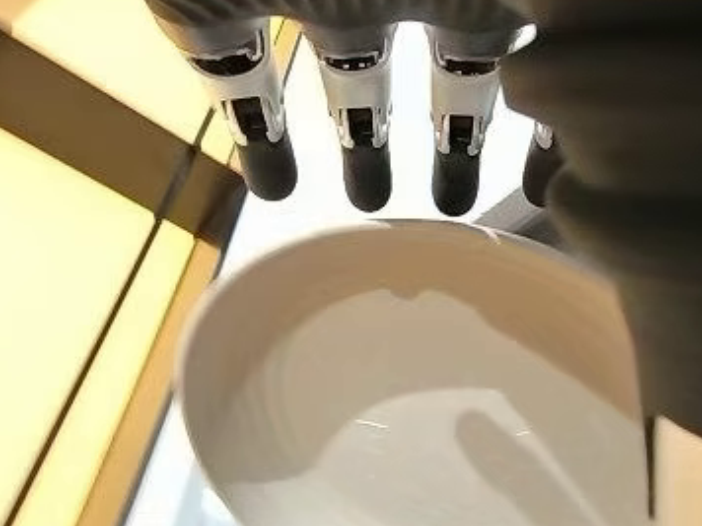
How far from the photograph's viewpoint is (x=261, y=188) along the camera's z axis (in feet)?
0.57

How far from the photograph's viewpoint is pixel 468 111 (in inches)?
6.12

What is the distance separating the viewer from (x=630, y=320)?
6.4 centimetres

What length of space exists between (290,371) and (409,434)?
51 mm

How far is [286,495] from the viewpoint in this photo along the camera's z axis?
243mm

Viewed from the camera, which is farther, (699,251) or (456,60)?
(456,60)

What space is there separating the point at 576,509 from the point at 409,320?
91 millimetres

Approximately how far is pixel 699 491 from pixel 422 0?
0.07 meters

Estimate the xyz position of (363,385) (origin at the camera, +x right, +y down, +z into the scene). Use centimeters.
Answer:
(0.5, 4.6, 22.7)

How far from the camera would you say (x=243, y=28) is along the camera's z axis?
12.0 cm

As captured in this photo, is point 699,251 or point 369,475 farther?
point 369,475

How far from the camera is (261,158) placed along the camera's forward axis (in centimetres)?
16.5

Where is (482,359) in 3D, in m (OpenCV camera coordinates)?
(0.045, 0.033, 0.208)

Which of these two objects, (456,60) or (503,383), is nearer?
(456,60)

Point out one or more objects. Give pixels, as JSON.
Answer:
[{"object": "white plate", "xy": [409, 454]}]

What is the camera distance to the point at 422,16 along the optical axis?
0.09 meters

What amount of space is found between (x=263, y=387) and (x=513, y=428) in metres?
0.09

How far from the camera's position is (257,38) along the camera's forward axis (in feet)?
0.43
